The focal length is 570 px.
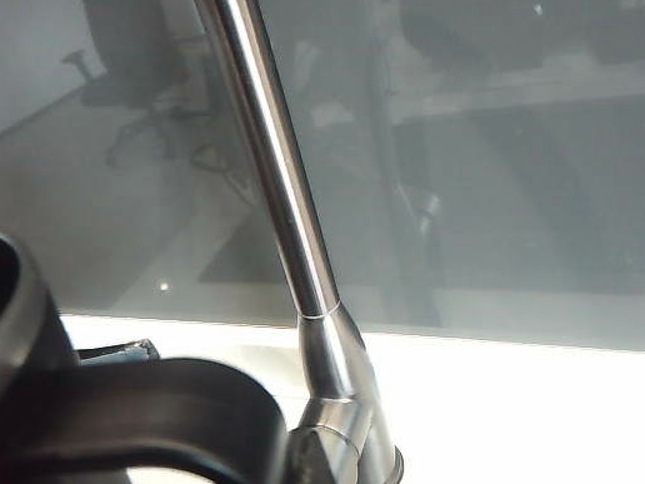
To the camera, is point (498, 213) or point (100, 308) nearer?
point (498, 213)

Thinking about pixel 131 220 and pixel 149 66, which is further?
pixel 131 220

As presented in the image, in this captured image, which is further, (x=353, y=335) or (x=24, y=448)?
(x=353, y=335)

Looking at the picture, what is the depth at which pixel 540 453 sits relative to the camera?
1.187 ft

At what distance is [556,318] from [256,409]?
31.2 cm

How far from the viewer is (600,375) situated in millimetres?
357

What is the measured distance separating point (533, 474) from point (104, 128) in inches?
13.72

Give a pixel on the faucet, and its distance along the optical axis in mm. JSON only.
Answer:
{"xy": [273, 175], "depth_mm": 269}

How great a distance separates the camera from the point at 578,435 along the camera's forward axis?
364 mm

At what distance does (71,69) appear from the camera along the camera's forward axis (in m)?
0.354

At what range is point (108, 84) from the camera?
35.1 cm

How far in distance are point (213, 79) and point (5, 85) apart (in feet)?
0.504

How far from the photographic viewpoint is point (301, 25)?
11.78 inches

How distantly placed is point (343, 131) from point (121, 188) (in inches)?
6.83

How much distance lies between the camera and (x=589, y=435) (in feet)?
1.186

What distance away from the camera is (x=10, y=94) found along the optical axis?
382mm

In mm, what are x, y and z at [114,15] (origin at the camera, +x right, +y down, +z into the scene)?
(-118, -128, 325)

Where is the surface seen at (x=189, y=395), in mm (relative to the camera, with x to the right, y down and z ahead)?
(-18, 21, 80)
